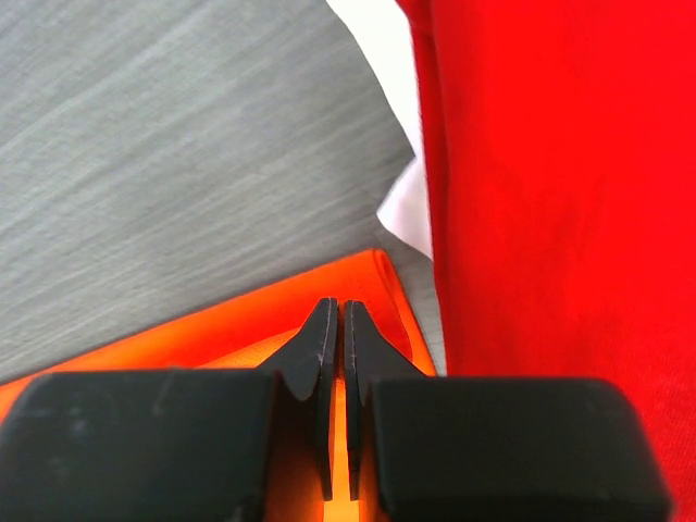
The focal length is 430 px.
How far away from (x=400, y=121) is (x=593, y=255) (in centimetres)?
9.6

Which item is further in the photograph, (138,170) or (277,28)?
(138,170)

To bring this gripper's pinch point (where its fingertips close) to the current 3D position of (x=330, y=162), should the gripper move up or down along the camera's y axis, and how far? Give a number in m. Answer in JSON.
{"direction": "up", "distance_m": 0.059}

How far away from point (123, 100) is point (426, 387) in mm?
210

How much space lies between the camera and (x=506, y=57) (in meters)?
0.086

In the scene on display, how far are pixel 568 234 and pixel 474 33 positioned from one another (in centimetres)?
4.8

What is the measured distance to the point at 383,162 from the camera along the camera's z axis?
175 mm

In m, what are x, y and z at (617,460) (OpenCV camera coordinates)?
(0.019, 0.015, 0.031)

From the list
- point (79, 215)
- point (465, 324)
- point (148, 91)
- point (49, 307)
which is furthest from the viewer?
point (49, 307)

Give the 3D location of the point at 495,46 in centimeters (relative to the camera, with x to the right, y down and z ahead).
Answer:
(3.0, -4.3, 8.6)

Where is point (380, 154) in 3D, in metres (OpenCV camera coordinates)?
(0.012, -0.043, 0.175)

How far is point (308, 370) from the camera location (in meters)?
0.085

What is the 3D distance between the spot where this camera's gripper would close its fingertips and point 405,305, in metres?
0.046

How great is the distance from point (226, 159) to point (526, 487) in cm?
18.5

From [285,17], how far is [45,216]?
163 millimetres

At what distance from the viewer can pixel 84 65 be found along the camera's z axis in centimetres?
19.3

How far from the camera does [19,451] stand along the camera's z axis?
0.031m

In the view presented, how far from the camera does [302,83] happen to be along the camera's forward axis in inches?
6.84

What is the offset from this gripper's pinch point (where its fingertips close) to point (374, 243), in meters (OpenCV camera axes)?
(0.014, -0.026, 0.036)

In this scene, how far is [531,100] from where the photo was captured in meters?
0.088

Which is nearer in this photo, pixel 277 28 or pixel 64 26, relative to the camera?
pixel 277 28

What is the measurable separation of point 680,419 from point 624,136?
6.5cm

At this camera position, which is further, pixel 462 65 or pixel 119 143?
pixel 119 143

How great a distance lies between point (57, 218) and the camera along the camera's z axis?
22.1 cm

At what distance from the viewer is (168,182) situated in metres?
0.200

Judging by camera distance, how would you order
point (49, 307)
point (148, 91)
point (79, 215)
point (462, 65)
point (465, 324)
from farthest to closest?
point (49, 307)
point (79, 215)
point (148, 91)
point (465, 324)
point (462, 65)

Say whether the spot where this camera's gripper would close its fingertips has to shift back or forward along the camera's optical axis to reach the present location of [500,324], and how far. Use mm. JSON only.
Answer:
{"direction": "back", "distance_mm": 42}
